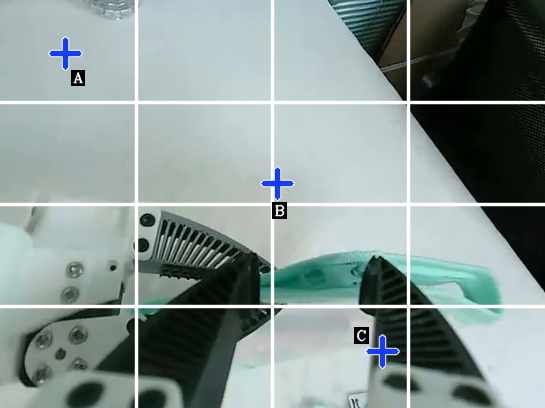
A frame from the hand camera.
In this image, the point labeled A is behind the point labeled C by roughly 30.0 centimeters.
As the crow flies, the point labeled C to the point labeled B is 32.7 centimeters.
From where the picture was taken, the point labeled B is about 41.0 centimeters away.
